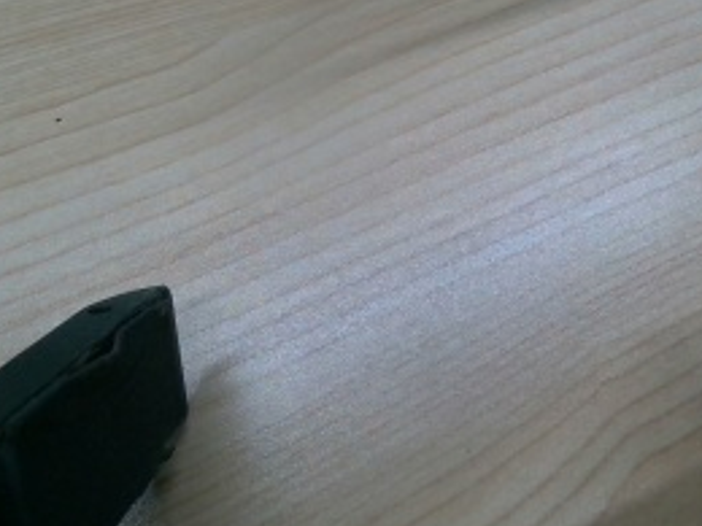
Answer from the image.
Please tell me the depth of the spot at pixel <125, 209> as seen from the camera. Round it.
~5 inches.
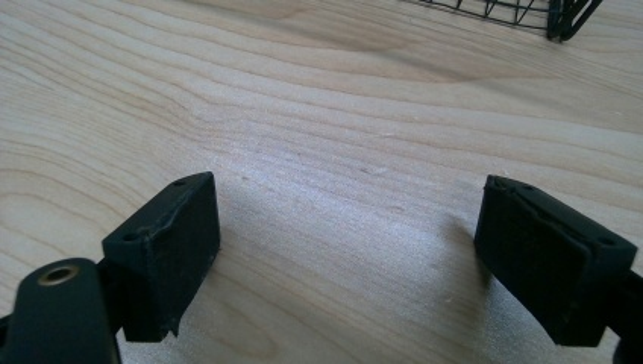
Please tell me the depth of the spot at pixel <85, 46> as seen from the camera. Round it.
~6 inches.
